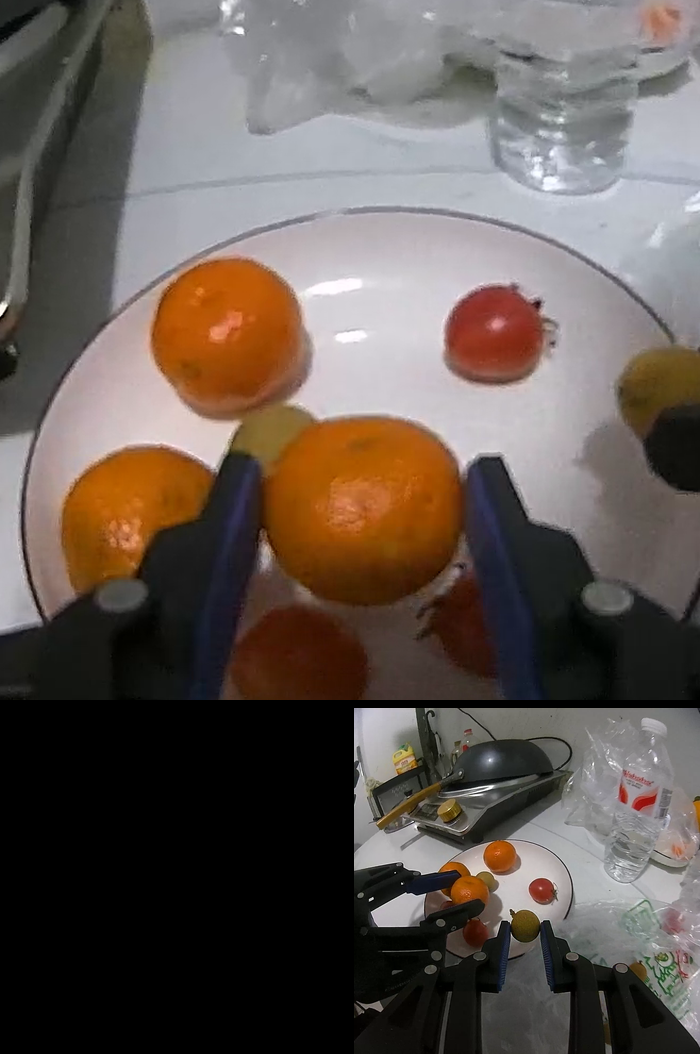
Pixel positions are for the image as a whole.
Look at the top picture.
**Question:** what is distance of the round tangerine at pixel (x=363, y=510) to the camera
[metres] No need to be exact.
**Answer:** Around 0.11 m

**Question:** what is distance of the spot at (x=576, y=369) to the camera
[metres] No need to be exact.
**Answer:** Around 0.18 m

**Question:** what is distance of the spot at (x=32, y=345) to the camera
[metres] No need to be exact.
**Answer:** Around 0.24 m

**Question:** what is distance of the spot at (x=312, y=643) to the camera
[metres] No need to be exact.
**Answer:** Around 0.12 m

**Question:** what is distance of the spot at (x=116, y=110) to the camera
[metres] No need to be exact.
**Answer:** Around 0.39 m

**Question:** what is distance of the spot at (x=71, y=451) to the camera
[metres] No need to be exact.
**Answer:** Around 0.17 m

